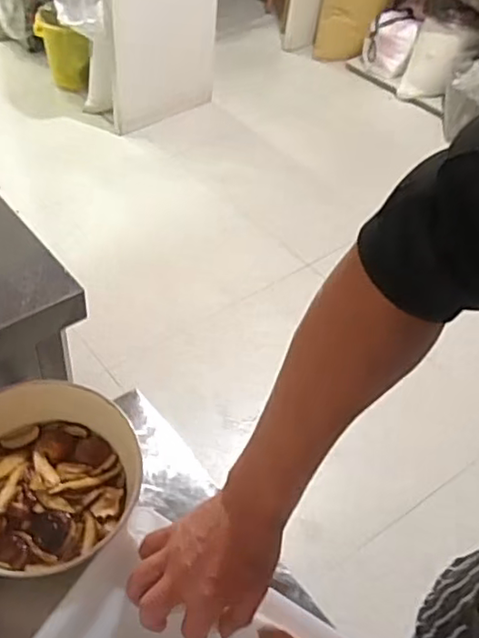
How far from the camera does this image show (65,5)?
2.104m

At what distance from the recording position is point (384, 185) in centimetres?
272.5

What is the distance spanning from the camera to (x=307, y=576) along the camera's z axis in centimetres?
133.5

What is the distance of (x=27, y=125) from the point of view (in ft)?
7.665

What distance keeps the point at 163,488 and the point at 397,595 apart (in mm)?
921

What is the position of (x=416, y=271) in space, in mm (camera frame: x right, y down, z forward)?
(101, -25, 385)

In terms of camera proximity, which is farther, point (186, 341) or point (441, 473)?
point (186, 341)

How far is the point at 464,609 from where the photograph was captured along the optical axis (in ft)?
1.808

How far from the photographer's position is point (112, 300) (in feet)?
5.894

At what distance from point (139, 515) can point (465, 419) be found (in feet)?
4.090

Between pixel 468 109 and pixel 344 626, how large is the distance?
6.667 feet

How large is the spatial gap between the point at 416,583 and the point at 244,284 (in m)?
0.953

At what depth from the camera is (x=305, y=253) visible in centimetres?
196.9

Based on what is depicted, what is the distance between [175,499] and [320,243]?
4.818 feet

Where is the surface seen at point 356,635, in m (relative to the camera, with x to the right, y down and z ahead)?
(0.232, 0.655, 1.234)

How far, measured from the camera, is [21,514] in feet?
1.765

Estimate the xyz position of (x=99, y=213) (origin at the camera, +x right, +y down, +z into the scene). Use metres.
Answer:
(-0.546, -0.392, 2.281)

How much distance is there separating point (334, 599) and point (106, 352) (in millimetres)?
863

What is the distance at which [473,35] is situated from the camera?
258.6 cm
